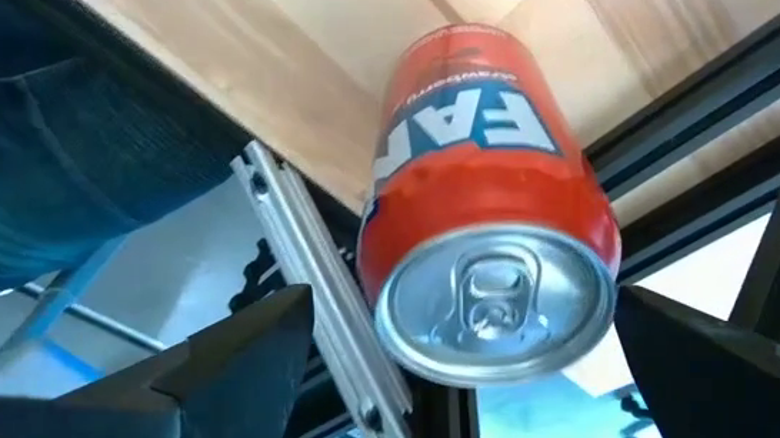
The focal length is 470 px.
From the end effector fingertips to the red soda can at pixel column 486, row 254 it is 1.4 centimeters.
